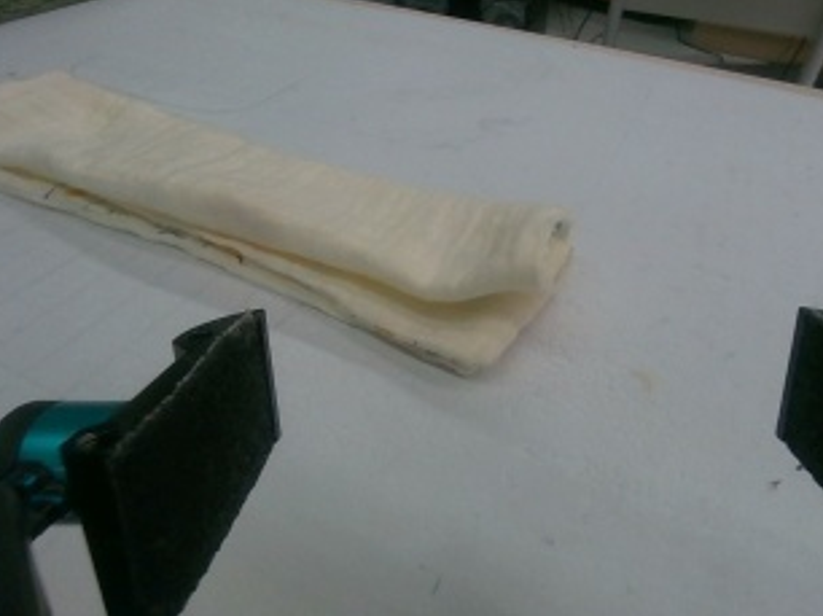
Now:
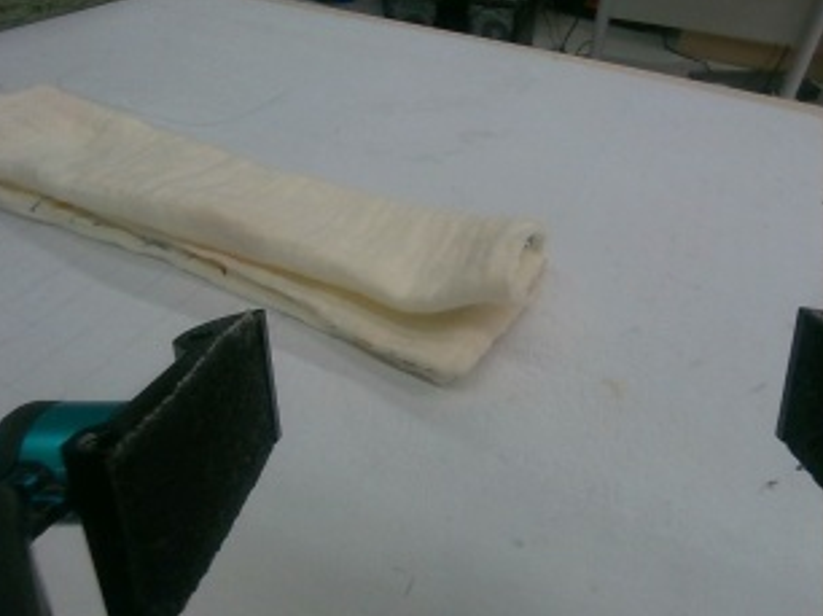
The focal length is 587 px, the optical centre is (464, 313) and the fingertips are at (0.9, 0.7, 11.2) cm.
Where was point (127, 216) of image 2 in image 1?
[142, 203]
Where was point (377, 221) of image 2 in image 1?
[398, 208]
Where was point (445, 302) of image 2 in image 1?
[470, 291]
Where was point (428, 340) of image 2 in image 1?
[452, 329]
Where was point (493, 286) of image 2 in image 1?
[521, 274]
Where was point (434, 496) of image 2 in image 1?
[460, 491]
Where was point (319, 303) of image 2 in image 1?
[339, 291]
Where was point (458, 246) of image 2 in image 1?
[482, 233]
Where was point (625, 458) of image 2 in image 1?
[658, 453]
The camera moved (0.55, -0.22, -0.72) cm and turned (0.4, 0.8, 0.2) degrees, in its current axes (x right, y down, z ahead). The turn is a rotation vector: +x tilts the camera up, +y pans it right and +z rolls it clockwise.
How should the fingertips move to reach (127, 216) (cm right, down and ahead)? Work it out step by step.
In image 1: (142, 203)
Lens distortion: small
With the camera's turn undone = (142, 203) rotated by (-0.4, -0.8, -0.2) degrees = (131, 208)
Disparity in y = 208 - 216 = -8 px, too small to triangulate
Depth by eye ≈ 24.1 cm
Right of the camera ≈ -14.0 cm
Down from the camera ≈ -4.0 cm
Offset = (right, down, depth) - fingertips = (-14.0, -4.0, 24.1) - (0.9, 0.7, 11.2) = (-14.9, -4.7, 12.9) cm
Between the fingers? no
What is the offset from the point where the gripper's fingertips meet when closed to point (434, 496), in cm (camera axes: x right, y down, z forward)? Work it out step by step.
In image 1: (460, 491)
Lens distortion: small
With the camera's turn undone = (460, 491) rotated by (-0.4, -0.8, -0.2) degrees = (452, 496)
Disparity in x = 452 - 434 = 18 px
Pixels from centre = 452 - 464 = -12 px
Depth = (focal length × move right - pixels from centre × move ahead) / disparity = (587 × 0.55 - (-12) × (-0.72)) / 18 = (322.85 - 8.64) / 18 = 314.21 / 18 = 17.5 cm
Right of the camera = (x - centre x) × depth / focal length = (434 - 464) × 17.5 / 587 = -0.9 cm
Down from the camera = (y - centre y) × depth / focal length = (496 - 313) × 17.5 / 587 = 5.5 cm
Offset = (right, down, depth) - fingertips = (-0.9, 5.5, 17.5) - (0.9, 0.7, 11.2) = (-1.8, 4.8, 6.3) cm
Between the fingers? no
